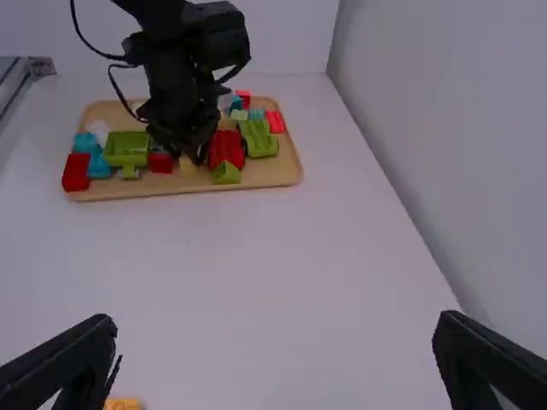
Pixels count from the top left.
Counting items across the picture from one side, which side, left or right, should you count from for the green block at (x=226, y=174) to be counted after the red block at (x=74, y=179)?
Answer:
left
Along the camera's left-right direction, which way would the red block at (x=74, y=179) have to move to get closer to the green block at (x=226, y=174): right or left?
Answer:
right
